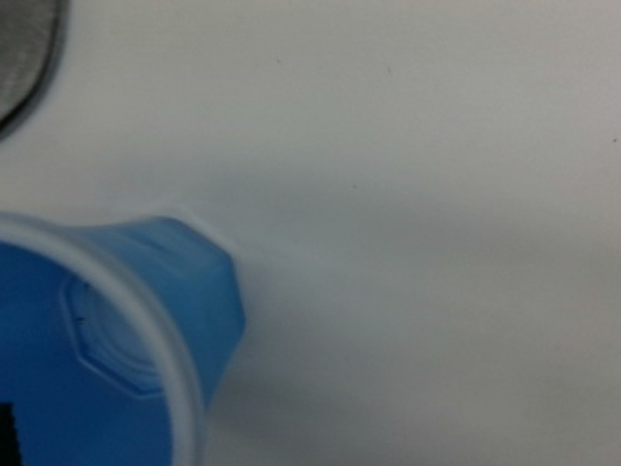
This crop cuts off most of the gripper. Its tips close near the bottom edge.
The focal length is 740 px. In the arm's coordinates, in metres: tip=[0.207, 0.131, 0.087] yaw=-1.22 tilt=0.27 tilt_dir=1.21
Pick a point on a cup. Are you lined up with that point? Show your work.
Cup: at (0, 308)
Going straight down, the gripper lands at: (387, 329)
Error right in the picture ≈ -0.089 m
Error up in the picture ≈ 0.008 m
Picture right, in the arm's axes = (cos(yaw), sin(yaw)) = (cos(-1.22), sin(-1.22)) = (0.344, -0.939)
Picture up, in the arm's axes = (-sin(yaw), cos(yaw)) = (0.939, 0.344)
Move = error right * picture right + error up * picture up = -0.089 * (0.344, -0.939) + 0.008 * (0.939, 0.344) = (-0.023, 0.086) m
Goal = tip + move = (0.207, 0.131) + (-0.023, 0.086) = (0.184, 0.217) m
Length of the move = sqrt((-0.023)^2 + 0.086^2) = 0.089 m
Lined up (within 0.02 m)? 0.089 >= 0.02, so no
